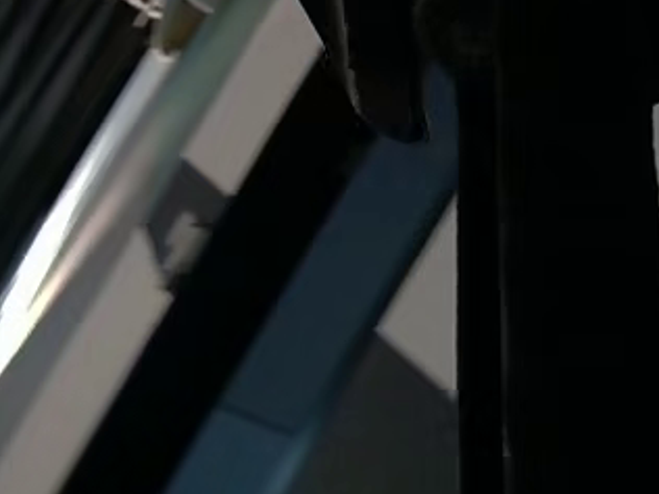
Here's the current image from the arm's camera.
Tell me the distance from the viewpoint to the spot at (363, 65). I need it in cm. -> 7.7 cm
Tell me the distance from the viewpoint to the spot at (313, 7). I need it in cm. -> 7.5 cm
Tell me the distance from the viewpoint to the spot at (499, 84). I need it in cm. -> 5.8 cm
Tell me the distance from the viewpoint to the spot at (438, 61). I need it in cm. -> 6.7 cm
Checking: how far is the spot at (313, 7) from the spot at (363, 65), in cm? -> 0.7 cm
